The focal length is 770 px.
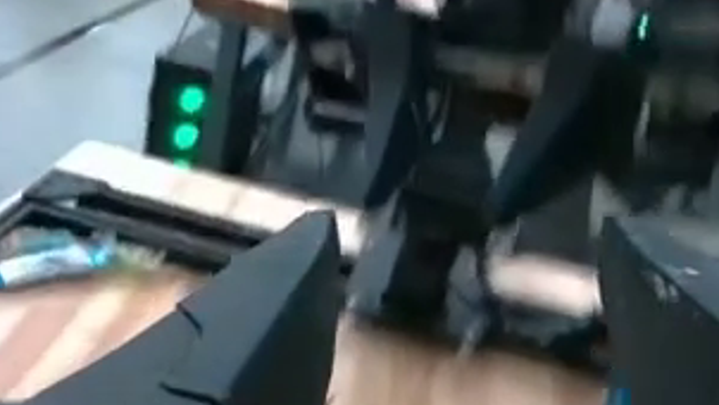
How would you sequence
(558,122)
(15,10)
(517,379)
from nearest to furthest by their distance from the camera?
1. (558,122)
2. (517,379)
3. (15,10)

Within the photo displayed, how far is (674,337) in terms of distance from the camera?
0.083m

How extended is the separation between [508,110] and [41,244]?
20.45 inches

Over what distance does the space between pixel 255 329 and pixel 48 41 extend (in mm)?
3810

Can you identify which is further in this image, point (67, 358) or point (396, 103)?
point (67, 358)

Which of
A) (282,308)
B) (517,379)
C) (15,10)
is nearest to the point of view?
(282,308)

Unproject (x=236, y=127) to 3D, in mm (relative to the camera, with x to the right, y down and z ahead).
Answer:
(-346, -217, 2215)

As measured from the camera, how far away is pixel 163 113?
2.290 m

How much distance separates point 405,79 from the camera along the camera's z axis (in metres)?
0.287

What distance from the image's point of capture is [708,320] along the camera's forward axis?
0.248 ft

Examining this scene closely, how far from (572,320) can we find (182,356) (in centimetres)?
68.9

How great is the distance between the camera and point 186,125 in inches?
89.48

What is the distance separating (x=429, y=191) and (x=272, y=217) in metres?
0.226

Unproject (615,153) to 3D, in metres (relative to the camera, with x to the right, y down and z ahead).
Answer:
(0.094, -0.018, 0.279)

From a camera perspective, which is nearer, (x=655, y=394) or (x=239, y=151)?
(x=655, y=394)

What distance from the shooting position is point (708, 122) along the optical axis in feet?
0.906

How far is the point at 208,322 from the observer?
0.073 m

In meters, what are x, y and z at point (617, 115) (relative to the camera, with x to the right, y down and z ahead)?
(0.093, -0.031, 0.269)

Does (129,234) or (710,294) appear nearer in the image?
(710,294)

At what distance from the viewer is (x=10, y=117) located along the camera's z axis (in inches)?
111.62

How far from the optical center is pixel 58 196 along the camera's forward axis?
0.757m

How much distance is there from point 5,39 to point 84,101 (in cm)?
67.4

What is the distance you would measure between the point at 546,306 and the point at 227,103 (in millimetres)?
1370
